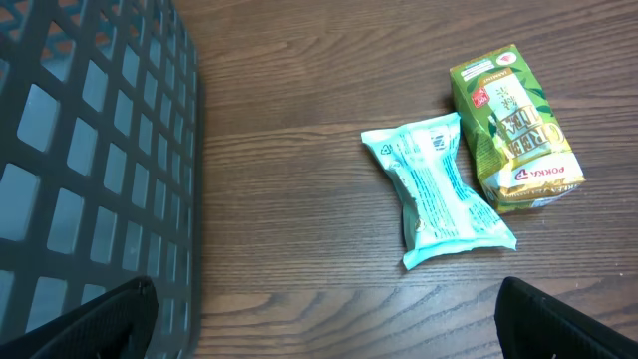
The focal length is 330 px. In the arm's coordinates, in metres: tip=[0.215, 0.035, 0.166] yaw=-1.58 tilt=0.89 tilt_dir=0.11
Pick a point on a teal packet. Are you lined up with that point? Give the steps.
Teal packet: at (453, 224)
Where the gripper would land if it went straight down: (350, 315)
Gap right in the image ≈ 0.078 m
Gap up in the image ≈ 0.061 m
Image right, in the arm's axes = (cos(yaw), sin(yaw)) = (cos(-1.58), sin(-1.58)) = (-0.009, -1.000)
Image up, in the arm's axes = (-sin(yaw), cos(yaw)) = (1.000, -0.009)
Move = gap right × image right + gap up × image up = 0.078 × (-0.009, -1.000) + 0.061 × (1.000, -0.009) = (0.060, -0.079) m
Goal = tip + move = (0.215, 0.035) + (0.060, -0.079) = (0.275, -0.044) m
Distance to move = √(0.060² + (-0.079)²) = 0.099 m
Lined up (within 0.02 m)? 0.099 ≥ 0.02, so no
